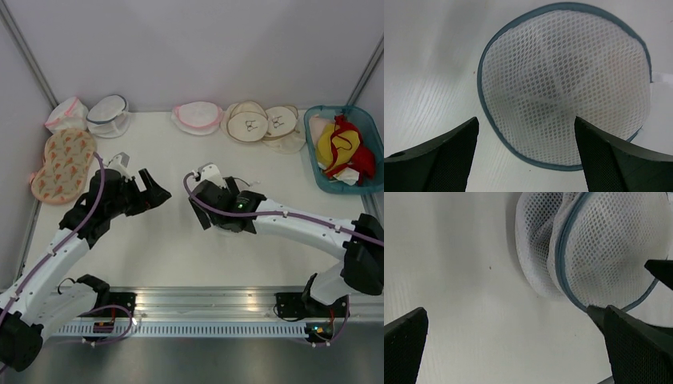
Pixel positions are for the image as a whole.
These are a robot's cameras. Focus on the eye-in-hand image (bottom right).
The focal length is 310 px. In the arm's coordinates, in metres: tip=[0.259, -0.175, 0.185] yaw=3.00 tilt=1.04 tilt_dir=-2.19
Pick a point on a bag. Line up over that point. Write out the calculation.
Bag: pixel (605, 238)
Going straight down, the gripper lands at: (398, 293)
Offset right in the image ~ 0.155 m
Offset up in the image ~ 0.051 m
Image right, in the arm's axes = (cos(yaw), sin(yaw)) = (cos(3.00), sin(3.00)) = (-0.990, 0.141)
Image up, in the arm's axes = (-sin(yaw), cos(yaw)) = (-0.141, -0.990)
Move = offset right * image right + offset up * image up = 0.155 * (-0.990, 0.141) + 0.051 * (-0.141, -0.990) = (-0.161, -0.029) m
Target = tip + move = (0.259, -0.175) + (-0.161, -0.029) = (0.098, -0.204) m
Distance to move = sqrt((-0.161)**2 + (-0.029)**2) = 0.164 m
Lined up before the move (within 0.02 m)? 0.164 >= 0.02, so no
